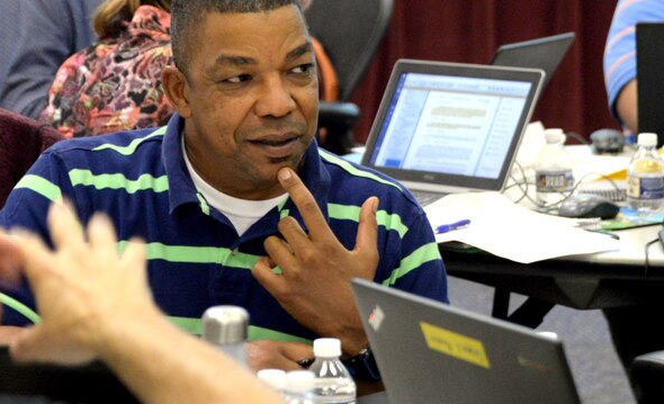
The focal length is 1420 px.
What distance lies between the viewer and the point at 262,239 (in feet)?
6.50

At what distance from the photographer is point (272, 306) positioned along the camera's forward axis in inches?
78.0

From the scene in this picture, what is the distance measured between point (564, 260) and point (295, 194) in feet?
3.46

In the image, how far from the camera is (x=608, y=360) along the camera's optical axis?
4290 mm

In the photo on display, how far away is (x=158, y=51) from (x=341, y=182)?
0.72 metres

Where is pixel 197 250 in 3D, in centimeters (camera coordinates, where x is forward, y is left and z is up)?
(198, 19, -7)

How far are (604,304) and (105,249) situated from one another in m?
1.93

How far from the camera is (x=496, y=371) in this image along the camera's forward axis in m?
1.27

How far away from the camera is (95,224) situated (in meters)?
1.08

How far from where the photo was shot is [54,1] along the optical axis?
11.1ft

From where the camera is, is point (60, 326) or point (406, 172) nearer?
point (60, 326)

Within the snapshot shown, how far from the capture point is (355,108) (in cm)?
440

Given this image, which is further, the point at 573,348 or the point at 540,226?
the point at 573,348

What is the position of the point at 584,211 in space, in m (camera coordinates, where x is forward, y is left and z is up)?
(3.11, -0.55, -0.02)

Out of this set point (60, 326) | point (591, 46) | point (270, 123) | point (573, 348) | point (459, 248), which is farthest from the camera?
point (591, 46)

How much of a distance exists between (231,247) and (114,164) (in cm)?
22

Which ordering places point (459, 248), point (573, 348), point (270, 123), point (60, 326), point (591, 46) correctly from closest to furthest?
1. point (60, 326)
2. point (270, 123)
3. point (459, 248)
4. point (573, 348)
5. point (591, 46)

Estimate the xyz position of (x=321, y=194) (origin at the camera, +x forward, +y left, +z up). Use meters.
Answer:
(2.00, 0.02, 0.01)

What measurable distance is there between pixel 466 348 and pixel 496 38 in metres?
5.06

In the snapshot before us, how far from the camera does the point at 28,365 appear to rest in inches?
42.9

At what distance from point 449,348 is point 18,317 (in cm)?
76

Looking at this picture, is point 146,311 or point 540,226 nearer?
point 146,311

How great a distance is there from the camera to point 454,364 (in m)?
1.32
